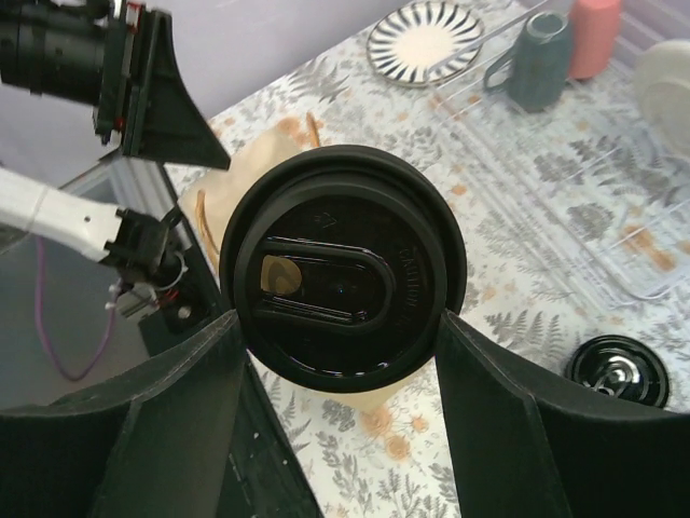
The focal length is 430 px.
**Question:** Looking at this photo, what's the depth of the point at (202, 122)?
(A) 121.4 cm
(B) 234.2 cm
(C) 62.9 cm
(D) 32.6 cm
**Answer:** (D) 32.6 cm

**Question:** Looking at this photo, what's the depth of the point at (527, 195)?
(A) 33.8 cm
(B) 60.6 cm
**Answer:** (B) 60.6 cm

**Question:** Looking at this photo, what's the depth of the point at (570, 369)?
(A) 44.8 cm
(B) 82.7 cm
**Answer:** (A) 44.8 cm

